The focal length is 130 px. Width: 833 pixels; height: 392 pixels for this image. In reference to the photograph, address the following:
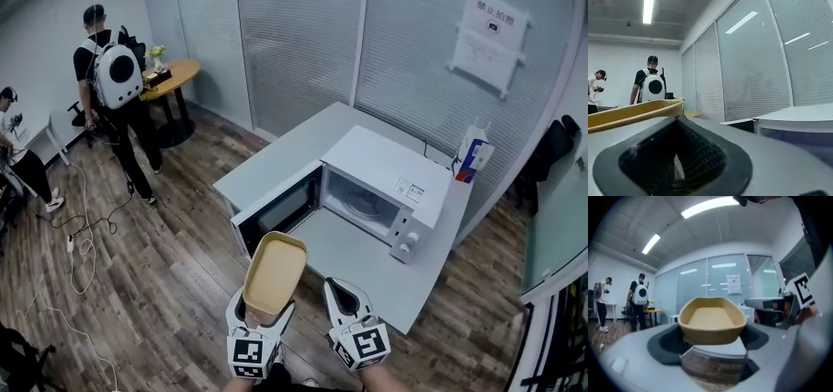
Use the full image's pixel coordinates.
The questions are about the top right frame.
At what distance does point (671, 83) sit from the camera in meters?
3.702

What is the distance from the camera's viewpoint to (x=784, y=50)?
111.0cm

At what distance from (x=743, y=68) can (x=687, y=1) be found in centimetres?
255.1

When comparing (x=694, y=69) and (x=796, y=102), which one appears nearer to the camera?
(x=796, y=102)

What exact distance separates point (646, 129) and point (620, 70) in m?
3.847

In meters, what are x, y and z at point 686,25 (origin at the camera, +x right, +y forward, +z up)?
(-0.630, 3.259, 1.995)

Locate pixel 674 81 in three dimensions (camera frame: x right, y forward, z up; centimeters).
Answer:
(-102.3, 374.9, 45.1)

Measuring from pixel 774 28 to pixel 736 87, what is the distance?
0.856 meters

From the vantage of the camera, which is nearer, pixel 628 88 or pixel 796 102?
pixel 796 102

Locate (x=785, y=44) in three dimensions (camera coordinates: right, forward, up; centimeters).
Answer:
(69.1, 108.9, 42.1)

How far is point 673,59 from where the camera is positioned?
3756mm

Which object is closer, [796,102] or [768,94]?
[796,102]

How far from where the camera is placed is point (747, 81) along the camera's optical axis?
1575mm

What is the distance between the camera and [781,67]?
117.7 centimetres

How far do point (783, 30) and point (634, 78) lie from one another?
3507 millimetres

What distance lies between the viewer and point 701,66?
2.591m

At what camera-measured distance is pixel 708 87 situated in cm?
241.5

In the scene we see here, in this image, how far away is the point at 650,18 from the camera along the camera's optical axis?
7.438ft

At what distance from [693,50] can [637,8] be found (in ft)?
7.099

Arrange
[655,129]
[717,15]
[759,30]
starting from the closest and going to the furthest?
[655,129] → [759,30] → [717,15]

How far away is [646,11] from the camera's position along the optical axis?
2.009m

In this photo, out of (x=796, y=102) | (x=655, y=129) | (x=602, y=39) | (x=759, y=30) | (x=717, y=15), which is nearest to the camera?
(x=655, y=129)

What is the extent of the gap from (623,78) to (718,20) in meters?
2.897
